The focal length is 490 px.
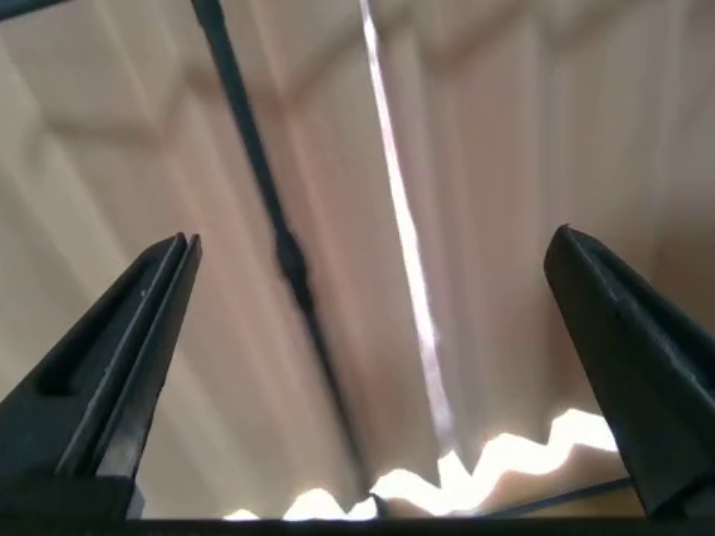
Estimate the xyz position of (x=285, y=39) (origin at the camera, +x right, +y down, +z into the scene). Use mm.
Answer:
(-78, -243, 509)

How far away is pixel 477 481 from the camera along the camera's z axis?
3.496ft

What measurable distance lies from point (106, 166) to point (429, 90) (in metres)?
0.39

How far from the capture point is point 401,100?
0.56m

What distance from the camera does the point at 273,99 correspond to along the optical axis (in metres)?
0.56

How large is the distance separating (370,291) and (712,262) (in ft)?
1.90

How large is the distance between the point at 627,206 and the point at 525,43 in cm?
31.2

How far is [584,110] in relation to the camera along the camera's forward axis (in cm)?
63.4

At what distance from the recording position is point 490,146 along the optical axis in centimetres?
62.4

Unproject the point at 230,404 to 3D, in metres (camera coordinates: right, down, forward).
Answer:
(-0.213, 0.226, 0.794)

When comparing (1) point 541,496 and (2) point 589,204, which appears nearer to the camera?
(2) point 589,204

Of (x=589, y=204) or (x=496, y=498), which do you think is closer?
(x=589, y=204)

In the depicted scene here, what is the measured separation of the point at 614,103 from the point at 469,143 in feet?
0.65

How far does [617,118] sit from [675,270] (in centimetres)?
32.2

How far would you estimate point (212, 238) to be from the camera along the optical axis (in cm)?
61.3

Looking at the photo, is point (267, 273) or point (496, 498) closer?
point (267, 273)

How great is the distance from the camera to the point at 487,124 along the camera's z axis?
60.6 cm

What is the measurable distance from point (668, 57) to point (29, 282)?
855mm

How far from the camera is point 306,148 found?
0.59 metres

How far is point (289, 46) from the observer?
51.3 centimetres

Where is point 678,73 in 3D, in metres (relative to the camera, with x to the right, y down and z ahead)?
(0.407, -0.247, 0.629)
